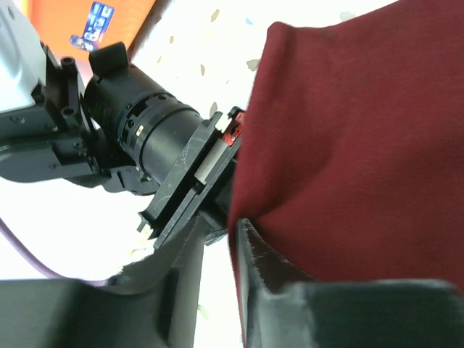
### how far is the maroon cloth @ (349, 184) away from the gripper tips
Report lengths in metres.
0.068

